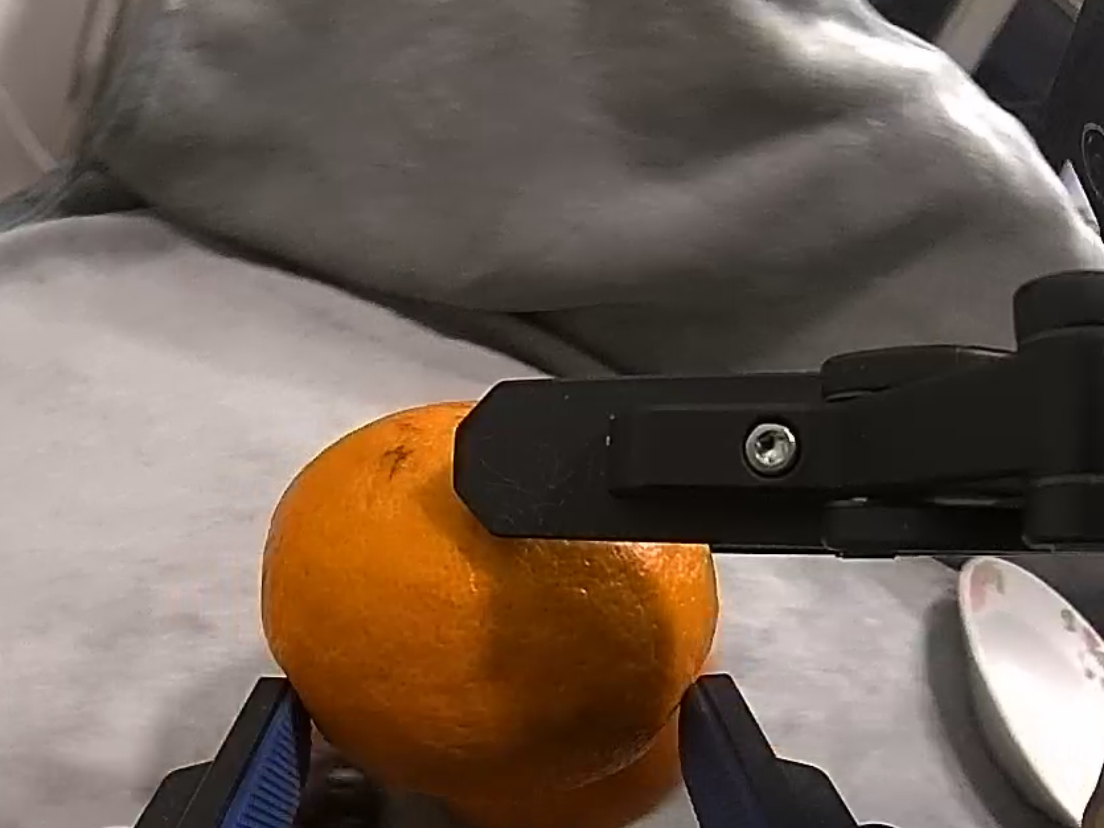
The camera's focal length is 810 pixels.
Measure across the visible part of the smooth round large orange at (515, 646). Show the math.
Actual span ~ 6.3 cm
Edge pixels: (278, 504), (658, 732)
Span in pixels = sqrt((658 - 278)**2 + (732 - 504)**2) = 443 px
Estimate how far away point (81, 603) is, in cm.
18.2
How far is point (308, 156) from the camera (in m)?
0.294
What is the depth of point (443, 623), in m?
0.100
